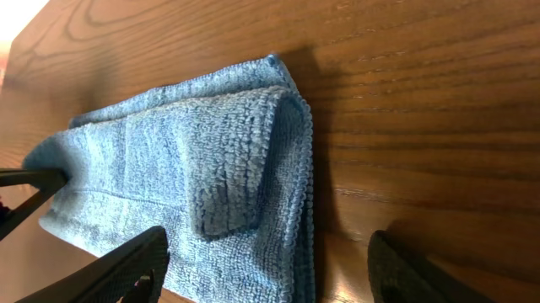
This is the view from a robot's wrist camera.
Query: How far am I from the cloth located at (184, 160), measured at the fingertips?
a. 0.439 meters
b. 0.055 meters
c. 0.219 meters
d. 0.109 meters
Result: b
